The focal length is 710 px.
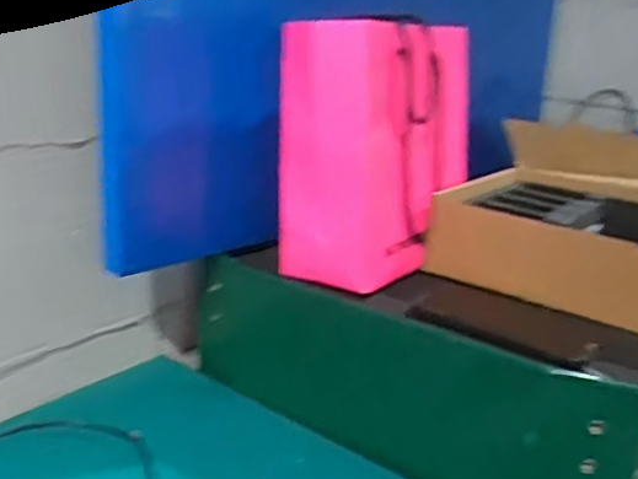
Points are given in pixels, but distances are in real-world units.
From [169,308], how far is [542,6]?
0.80 metres

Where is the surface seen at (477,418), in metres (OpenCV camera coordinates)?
(0.139, 0.157, 0.621)

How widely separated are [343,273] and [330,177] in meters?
0.09

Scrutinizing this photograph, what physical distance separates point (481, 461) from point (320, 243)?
24.9 centimetres

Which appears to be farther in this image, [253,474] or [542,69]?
[542,69]

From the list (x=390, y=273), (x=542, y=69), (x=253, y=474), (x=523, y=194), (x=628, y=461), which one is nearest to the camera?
(x=628, y=461)

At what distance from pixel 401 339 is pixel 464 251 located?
20.5 centimetres

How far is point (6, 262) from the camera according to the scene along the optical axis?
63.3cm

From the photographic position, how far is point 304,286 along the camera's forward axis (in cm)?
69.2

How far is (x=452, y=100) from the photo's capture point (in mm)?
761

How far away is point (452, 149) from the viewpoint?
2.567ft

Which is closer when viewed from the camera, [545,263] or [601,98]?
[545,263]

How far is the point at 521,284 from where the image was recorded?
0.78 m

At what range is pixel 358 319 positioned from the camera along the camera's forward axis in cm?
66.5

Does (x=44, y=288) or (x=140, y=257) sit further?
(x=140, y=257)

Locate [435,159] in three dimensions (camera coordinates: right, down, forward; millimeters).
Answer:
(126, -87, 759)

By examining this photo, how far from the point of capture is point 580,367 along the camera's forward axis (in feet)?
1.86

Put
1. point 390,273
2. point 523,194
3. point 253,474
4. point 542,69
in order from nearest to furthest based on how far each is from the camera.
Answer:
point 253,474 < point 390,273 < point 523,194 < point 542,69

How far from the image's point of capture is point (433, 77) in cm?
72.1

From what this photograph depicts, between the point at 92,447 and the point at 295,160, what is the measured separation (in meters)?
0.33

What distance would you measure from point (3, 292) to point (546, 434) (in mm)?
487

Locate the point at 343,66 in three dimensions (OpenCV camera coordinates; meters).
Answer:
(0.022, -0.152, 0.620)

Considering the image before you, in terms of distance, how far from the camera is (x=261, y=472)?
2.013 feet
